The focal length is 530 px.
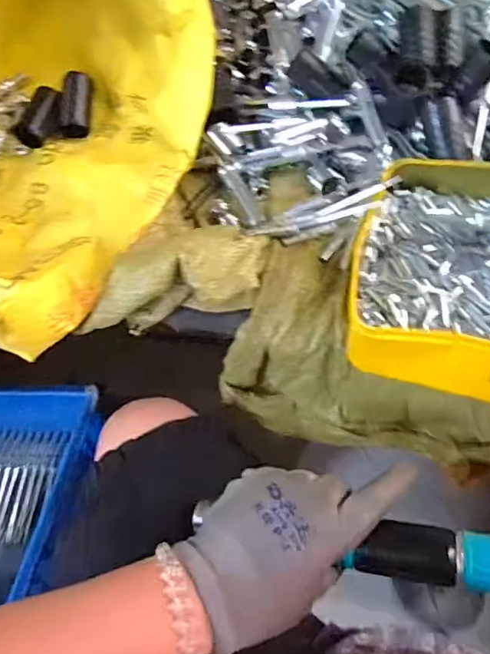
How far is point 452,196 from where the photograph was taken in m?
0.479

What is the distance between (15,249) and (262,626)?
0.357 metres

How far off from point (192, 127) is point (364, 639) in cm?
49.3

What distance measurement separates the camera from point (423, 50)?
1.531 ft

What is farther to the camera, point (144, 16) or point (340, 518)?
point (144, 16)

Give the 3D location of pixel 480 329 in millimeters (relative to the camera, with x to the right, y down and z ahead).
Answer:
(185, 1, 415)

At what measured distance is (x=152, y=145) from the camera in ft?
1.689

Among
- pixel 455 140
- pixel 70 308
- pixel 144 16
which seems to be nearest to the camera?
pixel 70 308

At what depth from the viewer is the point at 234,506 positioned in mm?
365

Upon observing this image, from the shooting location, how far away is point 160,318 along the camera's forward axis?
45.2cm

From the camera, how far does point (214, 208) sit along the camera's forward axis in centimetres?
50.5

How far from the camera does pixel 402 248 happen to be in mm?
457

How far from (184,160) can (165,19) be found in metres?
0.142

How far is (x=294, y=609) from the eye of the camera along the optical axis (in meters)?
0.335

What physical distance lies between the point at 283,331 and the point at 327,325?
37 millimetres

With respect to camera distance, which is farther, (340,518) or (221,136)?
(221,136)

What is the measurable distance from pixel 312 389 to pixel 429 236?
170 mm

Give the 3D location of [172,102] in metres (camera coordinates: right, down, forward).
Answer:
(-0.072, -0.222, 0.506)

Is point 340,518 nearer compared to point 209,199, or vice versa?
point 340,518

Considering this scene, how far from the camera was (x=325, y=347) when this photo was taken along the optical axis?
444mm

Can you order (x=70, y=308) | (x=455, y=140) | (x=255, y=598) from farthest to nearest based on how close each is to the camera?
(x=455, y=140)
(x=70, y=308)
(x=255, y=598)

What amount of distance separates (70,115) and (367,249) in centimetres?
32.6

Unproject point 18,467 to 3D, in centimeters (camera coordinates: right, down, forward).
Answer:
(-28.3, 17.3, 69.7)
